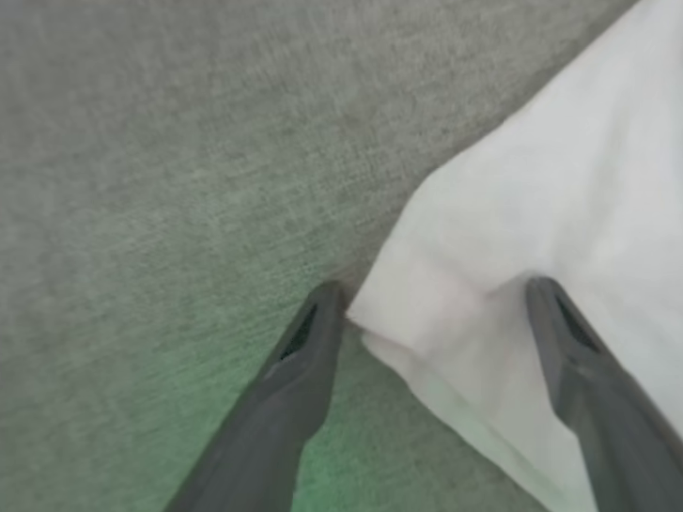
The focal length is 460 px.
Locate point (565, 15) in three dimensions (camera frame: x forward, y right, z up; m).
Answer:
(0.110, 0.059, 0.065)

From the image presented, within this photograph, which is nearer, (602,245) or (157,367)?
(602,245)

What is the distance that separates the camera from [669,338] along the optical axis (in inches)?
3.92

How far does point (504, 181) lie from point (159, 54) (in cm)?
9.4

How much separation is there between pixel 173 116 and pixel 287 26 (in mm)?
37

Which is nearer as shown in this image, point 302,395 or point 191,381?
point 302,395

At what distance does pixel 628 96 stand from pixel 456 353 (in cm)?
7.5

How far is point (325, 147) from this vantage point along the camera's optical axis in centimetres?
12.2

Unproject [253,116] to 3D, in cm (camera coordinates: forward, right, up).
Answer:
(12.4, -2.2, 3.6)

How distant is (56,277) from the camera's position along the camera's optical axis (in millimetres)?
134

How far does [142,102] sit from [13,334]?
6.9cm

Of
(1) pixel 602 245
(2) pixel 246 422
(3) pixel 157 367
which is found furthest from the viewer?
(3) pixel 157 367

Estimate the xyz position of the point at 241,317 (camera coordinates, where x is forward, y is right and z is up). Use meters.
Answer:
(0.126, -0.024, -0.015)

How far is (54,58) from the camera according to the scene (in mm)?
131

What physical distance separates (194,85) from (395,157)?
5.5cm

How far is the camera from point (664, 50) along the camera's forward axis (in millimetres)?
94

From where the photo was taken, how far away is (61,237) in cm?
13.3

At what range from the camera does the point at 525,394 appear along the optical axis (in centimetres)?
10.7

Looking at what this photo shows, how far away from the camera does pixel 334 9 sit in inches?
4.69

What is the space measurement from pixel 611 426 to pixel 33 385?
0.138 metres

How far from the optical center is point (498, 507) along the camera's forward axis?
0.114 meters

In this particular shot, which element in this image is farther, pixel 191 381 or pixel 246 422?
pixel 191 381

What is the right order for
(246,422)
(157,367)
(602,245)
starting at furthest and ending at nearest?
(157,367), (602,245), (246,422)
